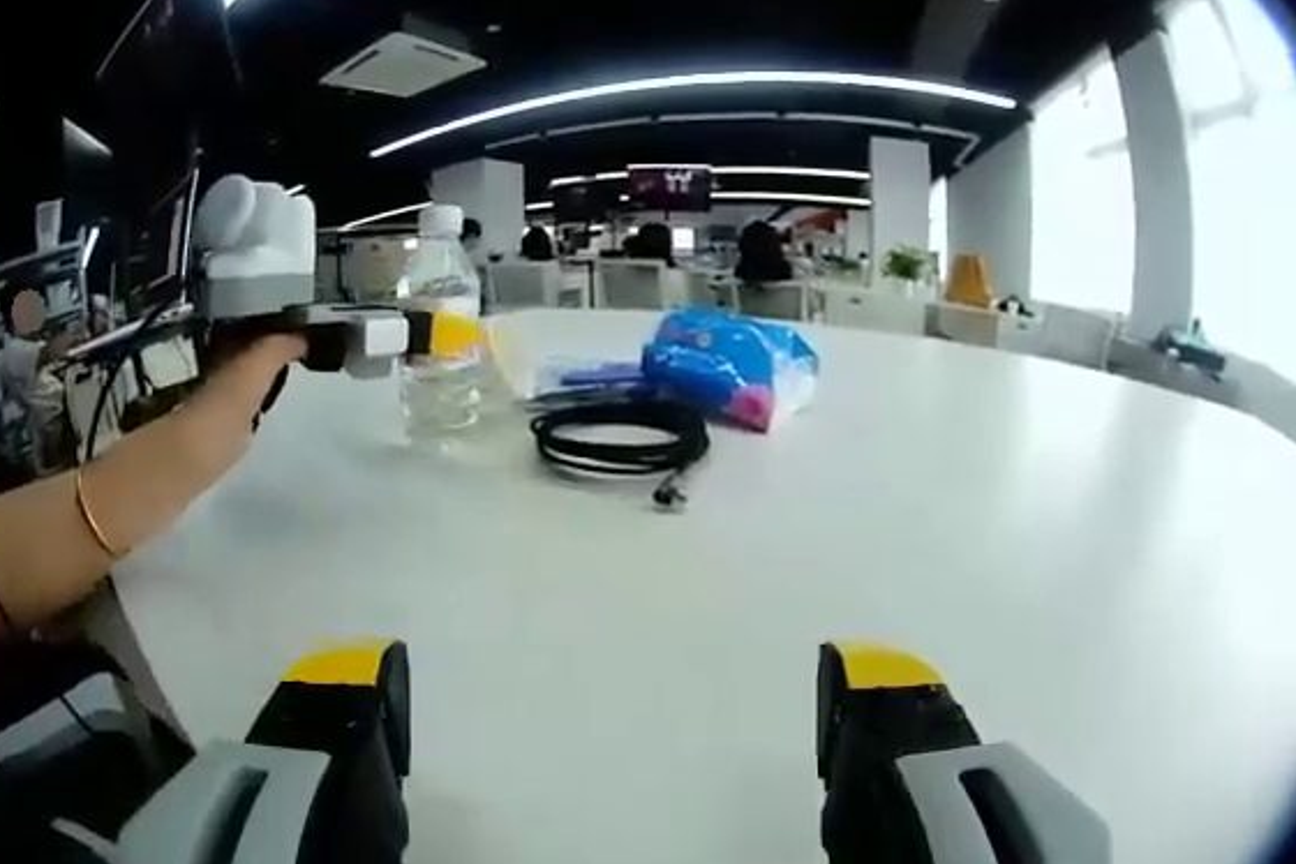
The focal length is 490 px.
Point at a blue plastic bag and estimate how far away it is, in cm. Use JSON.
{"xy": [747, 370], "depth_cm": 39.5}
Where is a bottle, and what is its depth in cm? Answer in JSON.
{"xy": [437, 386], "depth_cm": 33.2}
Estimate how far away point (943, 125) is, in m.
3.830
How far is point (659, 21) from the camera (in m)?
2.929
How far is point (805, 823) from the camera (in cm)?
9.8
